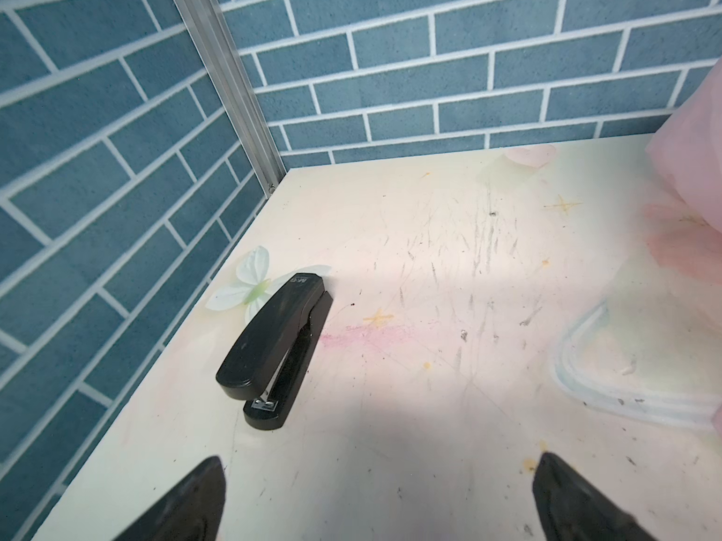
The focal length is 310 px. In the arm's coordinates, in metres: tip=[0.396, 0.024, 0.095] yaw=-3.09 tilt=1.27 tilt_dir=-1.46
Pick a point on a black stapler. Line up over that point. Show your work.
Black stapler: at (275, 347)
Spot straight below the gripper: (404, 533)
Offset right in the image: about -0.070 m
Offset up in the image: about 0.083 m
Image right, in the arm's axes = (cos(yaw), sin(yaw)) = (cos(-3.09), sin(-3.09)) = (-0.999, -0.052)
Image up, in the arm's axes = (-sin(yaw), cos(yaw)) = (0.052, -0.999)
Move = offset right * image right + offset up * image up = -0.070 * (-0.999, -0.052) + 0.083 * (0.052, -0.999) = (0.074, -0.079) m
Goal = tip + move = (0.396, 0.024) + (0.074, -0.079) = (0.470, -0.055) m
Length of the move = sqrt(0.074^2 + (-0.079)^2) = 0.108 m
Lined up to begin with (within 0.02 m)? 0.108 >= 0.02, so no
